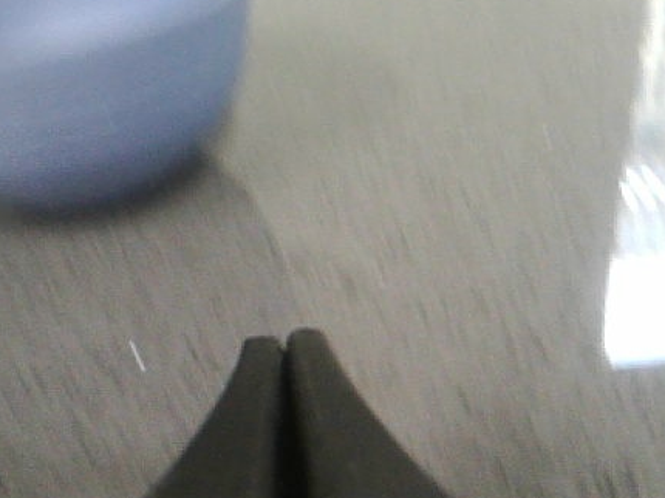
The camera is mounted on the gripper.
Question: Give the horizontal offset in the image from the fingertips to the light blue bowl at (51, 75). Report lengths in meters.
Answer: Something like 0.066m left.

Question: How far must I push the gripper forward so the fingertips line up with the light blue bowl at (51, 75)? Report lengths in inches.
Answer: About 4.5in along the axis.

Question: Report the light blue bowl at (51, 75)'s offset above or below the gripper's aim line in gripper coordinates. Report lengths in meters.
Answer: You'd move 0.024m up.

